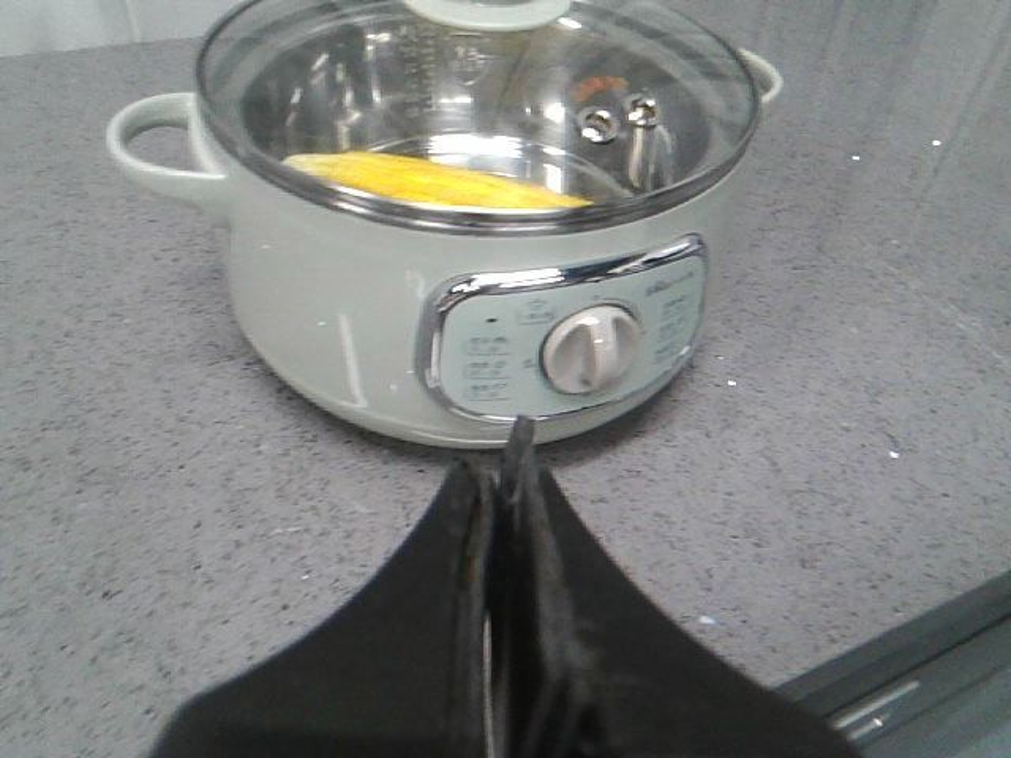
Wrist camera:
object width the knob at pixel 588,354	3.8 centimeters
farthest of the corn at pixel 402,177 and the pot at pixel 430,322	the corn
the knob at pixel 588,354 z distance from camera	28.1 centimeters
